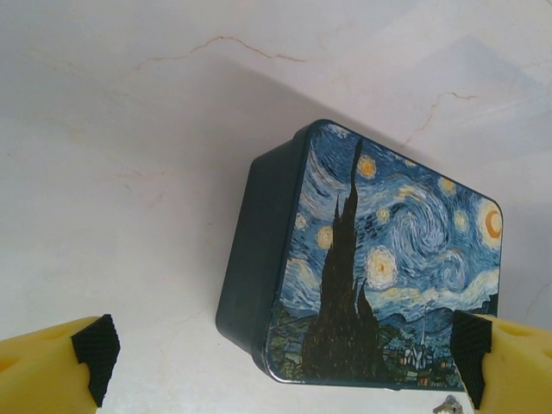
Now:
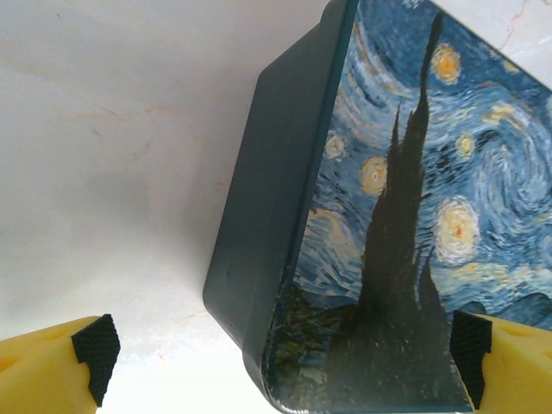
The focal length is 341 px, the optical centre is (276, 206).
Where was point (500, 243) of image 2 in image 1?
[412, 274]
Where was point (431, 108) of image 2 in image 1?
[359, 194]
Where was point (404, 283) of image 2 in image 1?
[348, 301]
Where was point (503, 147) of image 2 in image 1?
[409, 212]
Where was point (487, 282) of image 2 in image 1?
[405, 300]
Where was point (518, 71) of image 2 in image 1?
[415, 165]
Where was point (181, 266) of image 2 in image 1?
[200, 300]
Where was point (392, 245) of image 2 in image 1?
[338, 278]
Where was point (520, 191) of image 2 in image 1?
[424, 240]
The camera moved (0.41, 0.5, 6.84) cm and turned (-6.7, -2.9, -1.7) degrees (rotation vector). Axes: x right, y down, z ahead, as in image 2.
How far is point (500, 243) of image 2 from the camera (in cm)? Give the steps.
In image 1: (412, 274)
Lens distortion: small
Corrected for the turn = (412, 274) rotated by (6.7, 2.9, 1.7) degrees = (428, 239)
Parallax in x = 428 - 500 = -72 px
Pixels from centre = 428 - 276 = 152 px
Depth = (focal length * move right - pixels from centre * move ahead) / parallax = (341 * 0.41 - 152 * 6.84) / (-72) = (139.81 - 1039.68) / (-72) = -899.87 / (-72) = 12.5 cm
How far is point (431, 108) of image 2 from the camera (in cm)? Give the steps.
In image 1: (359, 194)
Lens distortion: small
Corrected for the turn = (359, 194) rotated by (6.7, 2.9, 1.7) degrees = (379, 156)
Parallax in x = 379 - 431 = -52 px
Pixels from centre = 379 - 276 = 103 px
Depth = (focal length * move right - pixels from centre * move ahead) / parallax = (341 * 0.41 - 103 * 6.84) / (-52) = (139.81 - 704.52) / (-52) = -564.71 / (-52) = 10.9 cm
